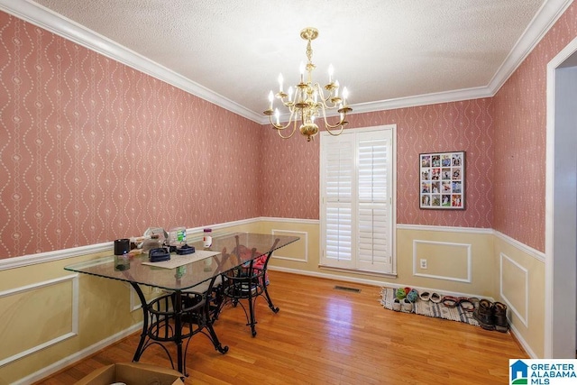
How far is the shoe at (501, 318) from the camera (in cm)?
259.4
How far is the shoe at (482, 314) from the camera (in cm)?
263.5
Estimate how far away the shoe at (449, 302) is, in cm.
317.2
